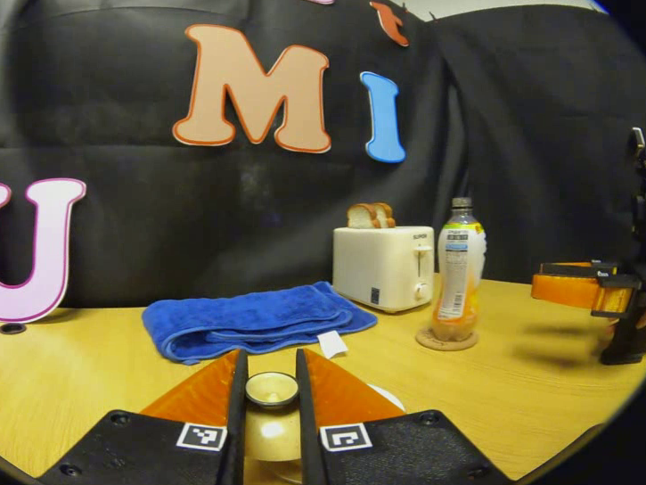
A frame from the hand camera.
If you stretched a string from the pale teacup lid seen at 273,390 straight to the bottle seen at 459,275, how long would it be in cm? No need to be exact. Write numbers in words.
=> twenty-eight centimetres
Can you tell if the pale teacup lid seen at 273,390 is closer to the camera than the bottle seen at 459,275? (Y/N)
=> Y
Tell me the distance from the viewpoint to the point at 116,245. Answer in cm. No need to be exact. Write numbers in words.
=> forty-five centimetres
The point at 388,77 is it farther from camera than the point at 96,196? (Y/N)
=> Y
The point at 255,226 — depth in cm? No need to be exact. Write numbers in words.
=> sixty-two centimetres
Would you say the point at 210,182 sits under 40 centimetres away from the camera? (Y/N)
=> N
